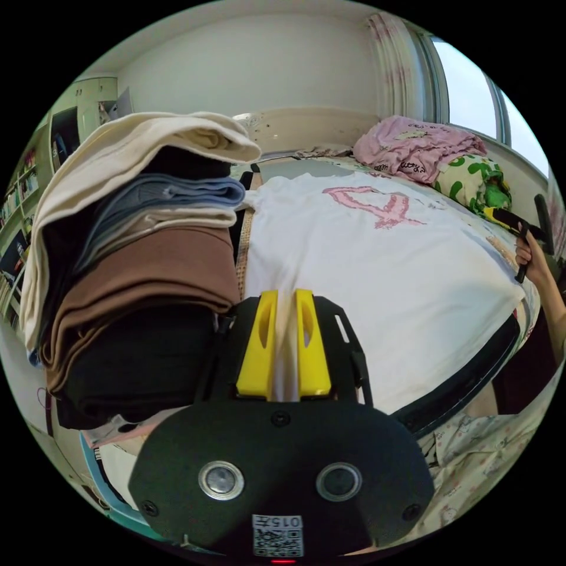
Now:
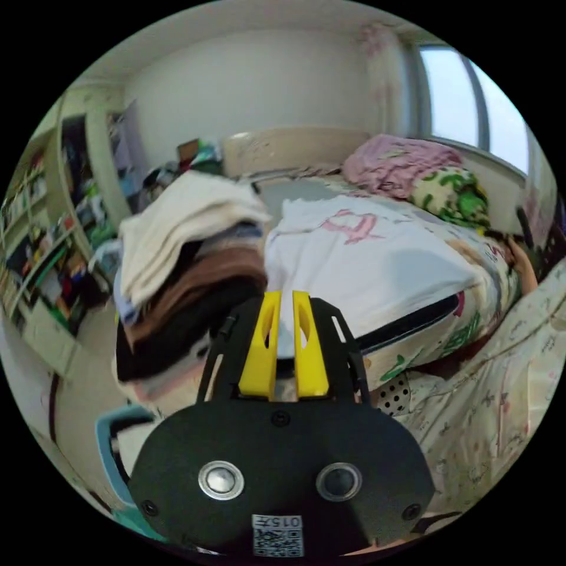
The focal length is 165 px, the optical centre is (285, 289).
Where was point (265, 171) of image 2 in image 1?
[267, 153]
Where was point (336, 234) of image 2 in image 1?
[361, 213]
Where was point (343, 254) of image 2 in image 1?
[378, 243]
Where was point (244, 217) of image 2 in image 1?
[172, 145]
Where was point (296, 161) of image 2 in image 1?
[302, 142]
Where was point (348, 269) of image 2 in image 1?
[391, 270]
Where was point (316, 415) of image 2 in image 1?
on the gripper
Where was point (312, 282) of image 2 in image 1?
[333, 294]
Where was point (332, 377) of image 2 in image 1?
on the gripper
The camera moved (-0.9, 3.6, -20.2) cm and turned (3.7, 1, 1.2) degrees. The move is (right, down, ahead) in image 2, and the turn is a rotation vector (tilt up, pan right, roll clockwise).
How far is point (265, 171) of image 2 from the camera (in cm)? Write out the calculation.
Same point in image 1: (267, 153)
Lens distortion: too large to triangulate
Depth by eye ~ 221.9 cm
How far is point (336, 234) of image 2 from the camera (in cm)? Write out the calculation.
Same point in image 1: (361, 213)
Lens distortion: too large to triangulate
Depth by eye ~ 57.8 cm
